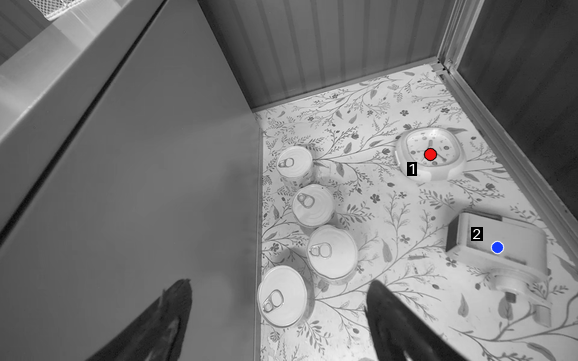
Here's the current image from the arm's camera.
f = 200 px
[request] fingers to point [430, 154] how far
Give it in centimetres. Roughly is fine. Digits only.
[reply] 39
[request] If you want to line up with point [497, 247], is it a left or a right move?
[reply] right
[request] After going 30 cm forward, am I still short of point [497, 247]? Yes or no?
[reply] No.
